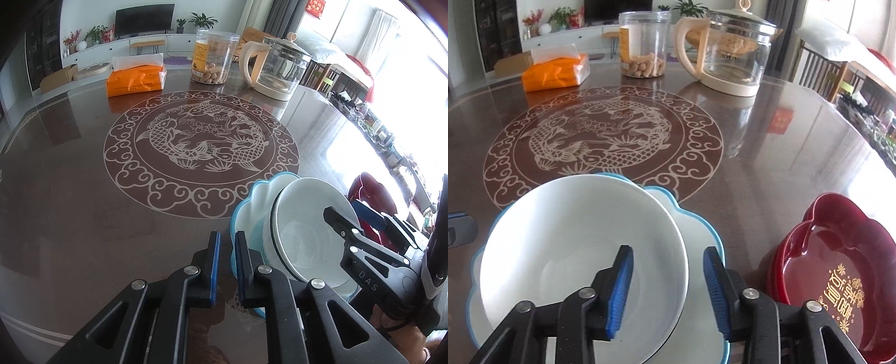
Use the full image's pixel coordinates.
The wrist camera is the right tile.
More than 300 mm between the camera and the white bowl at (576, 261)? no
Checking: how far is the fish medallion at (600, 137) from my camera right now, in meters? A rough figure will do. 0.28 m
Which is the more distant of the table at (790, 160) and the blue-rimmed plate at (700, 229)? the table
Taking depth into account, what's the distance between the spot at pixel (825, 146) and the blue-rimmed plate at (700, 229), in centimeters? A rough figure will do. 36 cm
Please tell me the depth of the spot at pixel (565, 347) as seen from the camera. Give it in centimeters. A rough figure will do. 4 cm
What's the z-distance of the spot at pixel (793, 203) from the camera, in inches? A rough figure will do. 9 in
